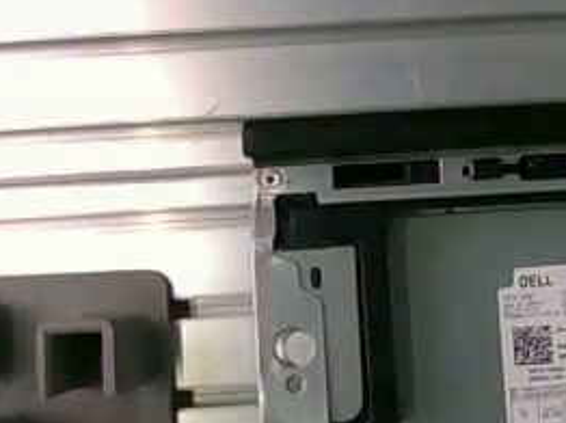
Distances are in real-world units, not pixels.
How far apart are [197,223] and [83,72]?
8.5 centimetres

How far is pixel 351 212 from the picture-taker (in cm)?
21.4

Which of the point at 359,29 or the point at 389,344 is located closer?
the point at 389,344

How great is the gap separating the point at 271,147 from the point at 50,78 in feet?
0.731

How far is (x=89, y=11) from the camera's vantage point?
0.409m

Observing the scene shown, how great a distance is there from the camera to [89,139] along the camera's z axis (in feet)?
1.328

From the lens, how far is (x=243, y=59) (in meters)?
0.396

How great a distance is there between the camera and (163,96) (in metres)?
0.401

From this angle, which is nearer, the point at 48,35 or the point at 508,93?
the point at 508,93

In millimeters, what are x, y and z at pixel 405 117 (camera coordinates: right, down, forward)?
(31, -24, 213)

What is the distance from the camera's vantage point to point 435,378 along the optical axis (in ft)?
0.711

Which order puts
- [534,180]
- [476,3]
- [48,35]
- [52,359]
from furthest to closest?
[48,35] → [476,3] → [52,359] → [534,180]

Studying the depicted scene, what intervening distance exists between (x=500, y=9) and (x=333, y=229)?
209 mm

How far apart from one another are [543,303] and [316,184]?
0.066 meters

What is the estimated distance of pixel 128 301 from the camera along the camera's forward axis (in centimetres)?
39.1

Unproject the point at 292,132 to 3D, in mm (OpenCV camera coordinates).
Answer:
(3, -19, 215)

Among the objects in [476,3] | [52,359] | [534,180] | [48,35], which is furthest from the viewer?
[48,35]

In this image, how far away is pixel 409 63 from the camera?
1.260 ft

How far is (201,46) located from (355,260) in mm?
214

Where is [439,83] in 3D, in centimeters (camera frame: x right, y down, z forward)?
(7.1, -5.8, 38.1)

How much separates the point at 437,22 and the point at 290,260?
0.683ft

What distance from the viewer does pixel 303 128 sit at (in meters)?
0.215

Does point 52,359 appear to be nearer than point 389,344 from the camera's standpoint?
No
